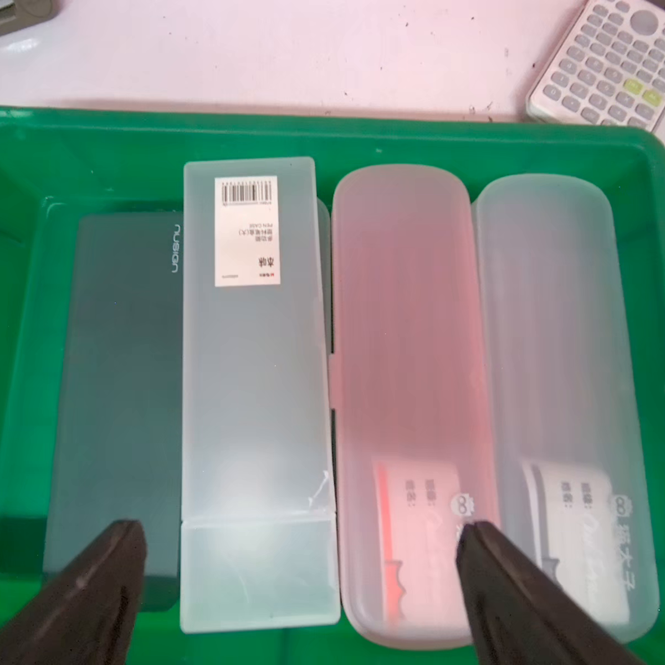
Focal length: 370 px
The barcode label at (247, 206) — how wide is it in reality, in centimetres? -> 3.4 centimetres
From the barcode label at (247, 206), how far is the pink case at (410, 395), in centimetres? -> 12.7 centimetres
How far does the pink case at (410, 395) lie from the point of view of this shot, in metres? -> 0.187 metres
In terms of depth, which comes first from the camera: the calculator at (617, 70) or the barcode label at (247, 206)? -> The barcode label
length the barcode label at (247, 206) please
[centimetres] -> 5.7 centimetres
